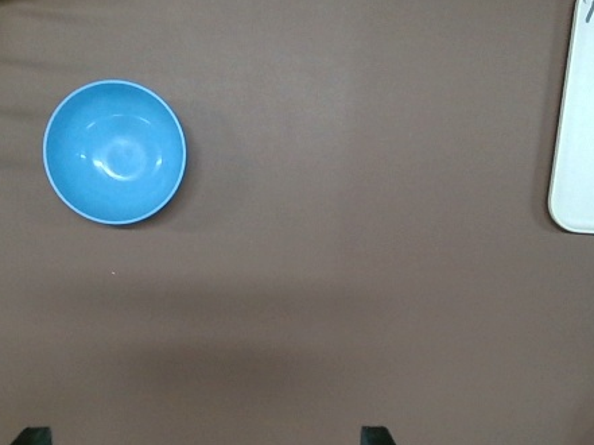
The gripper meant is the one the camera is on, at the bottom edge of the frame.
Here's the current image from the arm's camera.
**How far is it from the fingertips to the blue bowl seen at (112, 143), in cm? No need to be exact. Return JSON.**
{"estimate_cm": 41}

